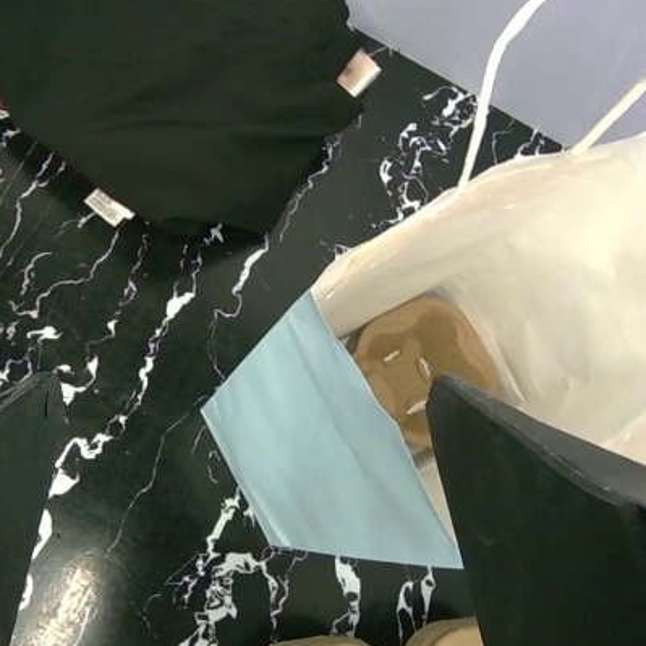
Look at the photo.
(1) Is 800mm more than the distance from the fingertips to the brown cup carrier at column 423, row 340?
A. Yes B. No
Solution: A
